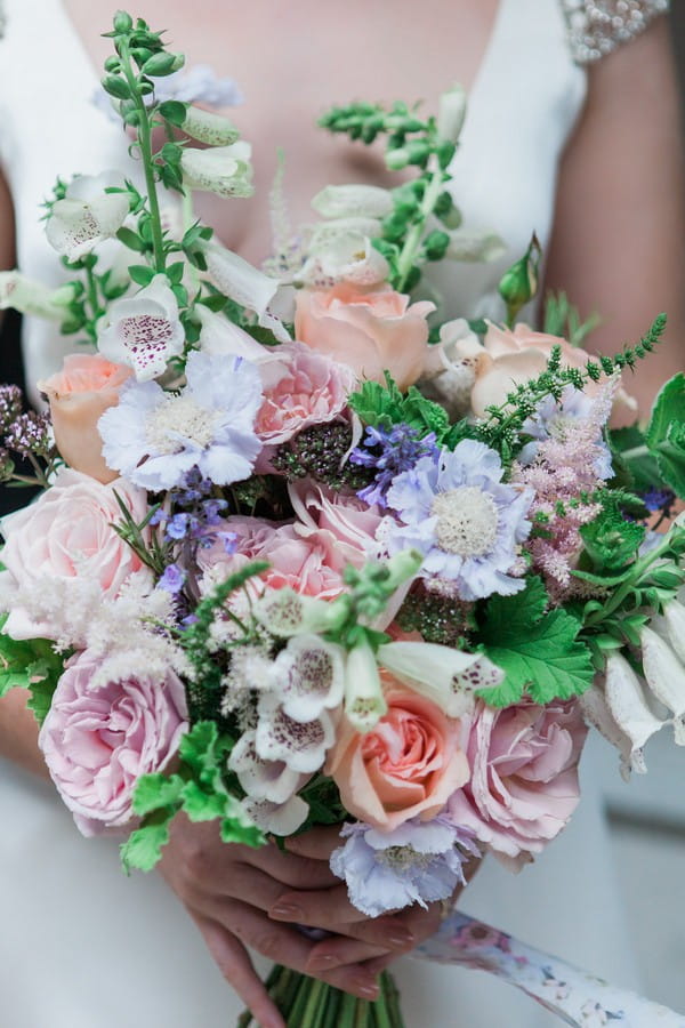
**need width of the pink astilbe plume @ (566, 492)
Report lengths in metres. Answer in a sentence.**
From the image, the width of the pink astilbe plume @ (566, 492) is estimated at 0.043 metres.

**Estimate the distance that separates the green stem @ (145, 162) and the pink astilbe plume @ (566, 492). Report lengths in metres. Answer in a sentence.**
The segment joining the green stem @ (145, 162) and the pink astilbe plume @ (566, 492) has a length of 0.254 metres.

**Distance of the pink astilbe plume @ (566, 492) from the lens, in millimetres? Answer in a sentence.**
The pink astilbe plume @ (566, 492) appears at a camera distance of 773 millimetres.

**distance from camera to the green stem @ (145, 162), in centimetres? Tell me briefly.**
The depth of the green stem @ (145, 162) is 77.0 centimetres.

